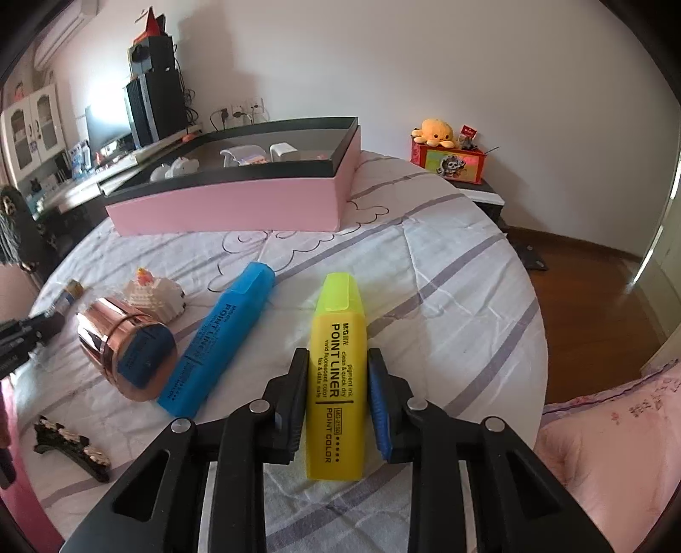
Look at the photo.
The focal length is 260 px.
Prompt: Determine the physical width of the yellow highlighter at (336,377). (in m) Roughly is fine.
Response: around 0.02 metres

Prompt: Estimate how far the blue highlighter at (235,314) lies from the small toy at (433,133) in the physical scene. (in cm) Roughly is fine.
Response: around 114 centimetres

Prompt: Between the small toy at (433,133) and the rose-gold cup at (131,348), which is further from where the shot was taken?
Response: the small toy

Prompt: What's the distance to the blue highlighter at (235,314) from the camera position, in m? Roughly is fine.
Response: around 0.13 metres

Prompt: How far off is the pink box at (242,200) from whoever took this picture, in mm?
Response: around 197 millimetres

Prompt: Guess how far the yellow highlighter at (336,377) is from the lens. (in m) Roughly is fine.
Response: around 0.10 metres

